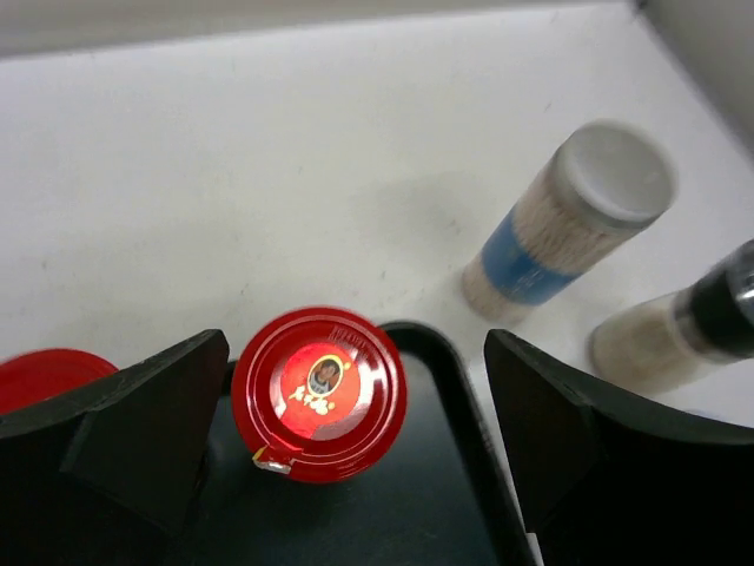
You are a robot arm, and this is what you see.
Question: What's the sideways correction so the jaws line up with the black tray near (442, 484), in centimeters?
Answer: right 5.2

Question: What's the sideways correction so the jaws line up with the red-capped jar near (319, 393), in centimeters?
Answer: left 1.3

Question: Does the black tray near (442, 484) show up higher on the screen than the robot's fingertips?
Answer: no

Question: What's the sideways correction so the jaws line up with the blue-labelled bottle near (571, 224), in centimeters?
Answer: right 10.6

